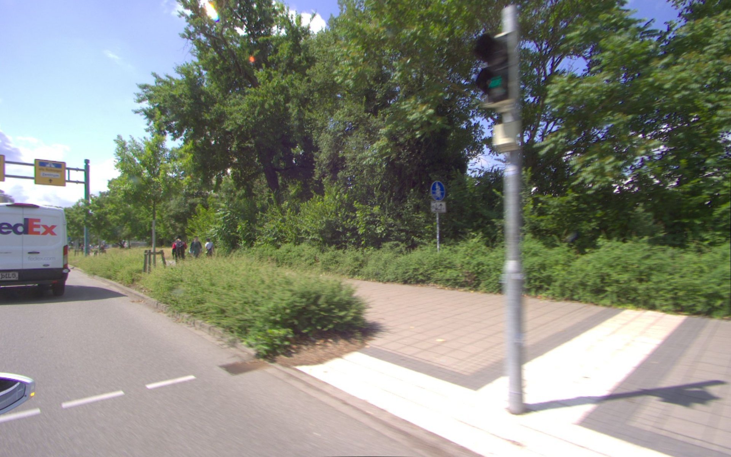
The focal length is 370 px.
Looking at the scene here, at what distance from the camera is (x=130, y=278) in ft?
42.2

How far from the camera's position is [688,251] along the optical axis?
7.89 m

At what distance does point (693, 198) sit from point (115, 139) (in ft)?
51.2

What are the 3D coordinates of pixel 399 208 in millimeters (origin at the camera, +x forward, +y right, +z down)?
(14913, 1351, -1022)

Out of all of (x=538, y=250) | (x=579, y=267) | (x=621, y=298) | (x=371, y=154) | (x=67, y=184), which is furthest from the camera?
(x=67, y=184)

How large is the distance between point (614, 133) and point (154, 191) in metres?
13.5

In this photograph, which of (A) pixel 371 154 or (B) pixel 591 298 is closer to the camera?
(B) pixel 591 298

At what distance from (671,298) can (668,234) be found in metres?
2.15

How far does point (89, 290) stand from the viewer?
11.9 m

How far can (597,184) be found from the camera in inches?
315

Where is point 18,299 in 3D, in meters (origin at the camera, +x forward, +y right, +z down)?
(9.84, -9.16, 1.63)

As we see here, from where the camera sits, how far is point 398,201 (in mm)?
16188

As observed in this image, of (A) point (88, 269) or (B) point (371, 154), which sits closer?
(B) point (371, 154)

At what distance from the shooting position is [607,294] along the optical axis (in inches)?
302

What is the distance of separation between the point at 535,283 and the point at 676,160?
3.97m

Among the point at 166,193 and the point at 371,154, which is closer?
the point at 371,154

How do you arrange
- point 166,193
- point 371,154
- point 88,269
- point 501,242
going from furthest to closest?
point 88,269 > point 166,193 > point 371,154 > point 501,242

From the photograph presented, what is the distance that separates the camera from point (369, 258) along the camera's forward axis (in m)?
13.9

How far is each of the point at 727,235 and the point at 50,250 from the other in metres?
16.2

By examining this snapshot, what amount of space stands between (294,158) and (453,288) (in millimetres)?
20368

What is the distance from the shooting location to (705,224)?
7888 millimetres

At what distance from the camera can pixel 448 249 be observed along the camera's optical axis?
439 inches

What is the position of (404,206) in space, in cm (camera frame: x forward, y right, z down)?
(1553, 160, -115)
